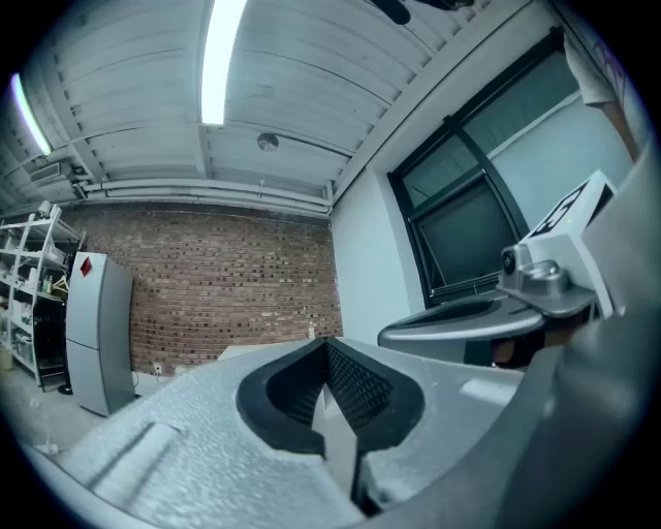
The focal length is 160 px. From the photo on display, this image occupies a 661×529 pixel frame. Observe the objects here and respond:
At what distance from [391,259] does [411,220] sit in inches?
20.49

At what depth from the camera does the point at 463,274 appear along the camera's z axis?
3.664 ft

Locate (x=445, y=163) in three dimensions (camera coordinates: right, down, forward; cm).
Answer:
(126.1, -101.2, 123.6)

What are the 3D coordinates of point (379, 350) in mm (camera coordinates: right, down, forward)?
(31, 52, 79)

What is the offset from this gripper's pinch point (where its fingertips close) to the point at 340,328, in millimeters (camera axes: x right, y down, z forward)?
(203, 893, 1954)

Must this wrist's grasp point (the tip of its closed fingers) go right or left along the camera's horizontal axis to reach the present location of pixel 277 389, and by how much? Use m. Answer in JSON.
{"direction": "left", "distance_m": 0.029}

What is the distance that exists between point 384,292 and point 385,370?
152.2cm

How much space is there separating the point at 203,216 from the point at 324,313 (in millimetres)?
2088

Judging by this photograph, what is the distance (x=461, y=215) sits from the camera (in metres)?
1.12

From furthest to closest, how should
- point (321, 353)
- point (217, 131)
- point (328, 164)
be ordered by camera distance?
1. point (328, 164)
2. point (217, 131)
3. point (321, 353)

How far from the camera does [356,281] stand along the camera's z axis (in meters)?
1.87

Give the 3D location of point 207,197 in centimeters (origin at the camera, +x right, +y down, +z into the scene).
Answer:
(-152.1, -80.7, 165.2)

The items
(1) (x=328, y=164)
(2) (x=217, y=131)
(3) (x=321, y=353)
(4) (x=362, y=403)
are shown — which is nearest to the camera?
(4) (x=362, y=403)

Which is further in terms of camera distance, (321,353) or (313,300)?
(313,300)

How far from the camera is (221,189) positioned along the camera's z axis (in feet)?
5.38

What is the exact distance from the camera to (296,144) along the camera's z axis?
5.226 feet

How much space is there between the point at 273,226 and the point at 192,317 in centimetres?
153.1

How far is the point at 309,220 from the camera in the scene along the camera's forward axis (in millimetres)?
2431

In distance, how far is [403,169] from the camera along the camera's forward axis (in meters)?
1.66

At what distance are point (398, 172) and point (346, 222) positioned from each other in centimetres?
96.0

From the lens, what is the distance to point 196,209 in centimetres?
170.1

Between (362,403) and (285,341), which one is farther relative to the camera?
(285,341)

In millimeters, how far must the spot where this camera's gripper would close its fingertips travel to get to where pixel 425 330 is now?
62

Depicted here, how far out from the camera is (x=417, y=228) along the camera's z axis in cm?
148.3

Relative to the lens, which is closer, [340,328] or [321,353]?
[321,353]

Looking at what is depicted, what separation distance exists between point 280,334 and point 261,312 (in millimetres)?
341

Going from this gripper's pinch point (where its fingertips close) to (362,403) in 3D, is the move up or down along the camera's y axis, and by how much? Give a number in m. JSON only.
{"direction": "down", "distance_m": 0.019}
